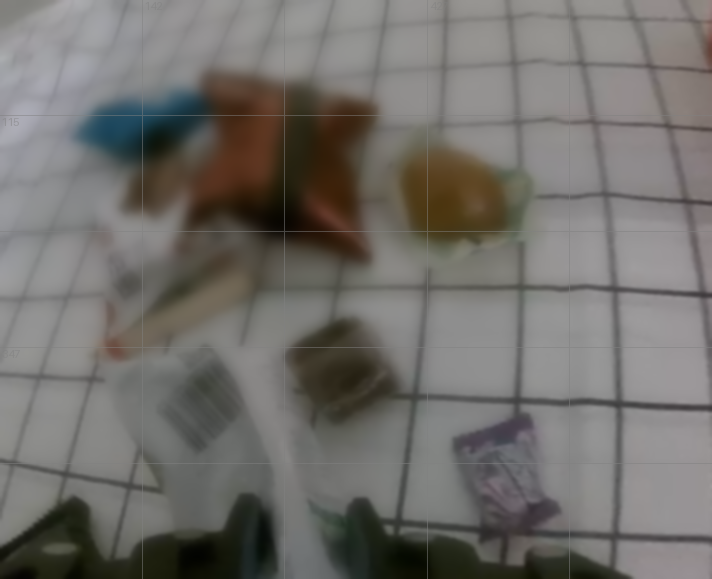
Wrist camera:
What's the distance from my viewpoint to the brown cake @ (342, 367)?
Approx. 205 mm

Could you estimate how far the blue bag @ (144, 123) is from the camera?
Approx. 304 mm

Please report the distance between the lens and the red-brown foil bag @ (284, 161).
Approx. 237 mm

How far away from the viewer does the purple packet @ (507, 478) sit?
Approx. 185 mm

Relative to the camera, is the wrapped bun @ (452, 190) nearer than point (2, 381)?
Yes

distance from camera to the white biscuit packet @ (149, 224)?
Approx. 263 mm

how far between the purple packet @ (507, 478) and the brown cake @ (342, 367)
Approx. 68 mm

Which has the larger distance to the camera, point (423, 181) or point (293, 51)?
Point (293, 51)

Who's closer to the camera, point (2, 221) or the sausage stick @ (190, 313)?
The sausage stick @ (190, 313)

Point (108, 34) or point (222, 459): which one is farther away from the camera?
Point (108, 34)

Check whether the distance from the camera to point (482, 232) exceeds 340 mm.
No

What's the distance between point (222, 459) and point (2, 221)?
Approx. 308 mm

